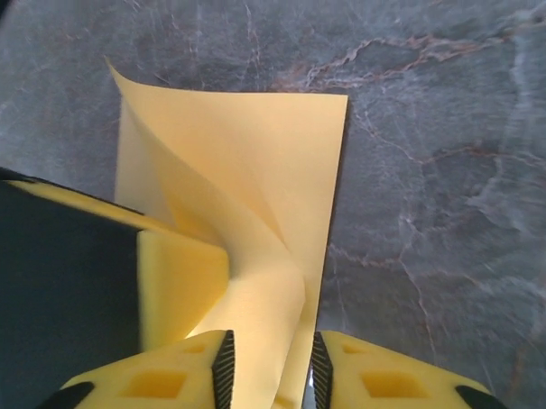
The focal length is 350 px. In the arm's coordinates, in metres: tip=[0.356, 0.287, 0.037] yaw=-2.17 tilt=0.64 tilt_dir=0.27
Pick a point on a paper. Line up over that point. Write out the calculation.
Paper: at (236, 168)
Where the gripper would land: (305, 322)
Error right in the image ≈ -0.023 m
Error up in the image ≈ 0.048 m
Image right, in the arm's axes = (cos(yaw), sin(yaw)) = (cos(-2.17), sin(-2.17)) = (-0.564, -0.826)
Image up, in the arm's axes = (-sin(yaw), cos(yaw)) = (0.826, -0.564)
Move = error right × image right + error up × image up = -0.023 × (-0.564, -0.826) + 0.048 × (0.826, -0.564) = (0.053, -0.008) m
Target = tip + move = (0.356, 0.287) + (0.053, -0.008) = (0.409, 0.279) m
Length of the move = √(0.053² + (-0.008)²) = 0.054 m
Lined up to begin with (within 0.02 m)? 0.054 ≥ 0.02, so no
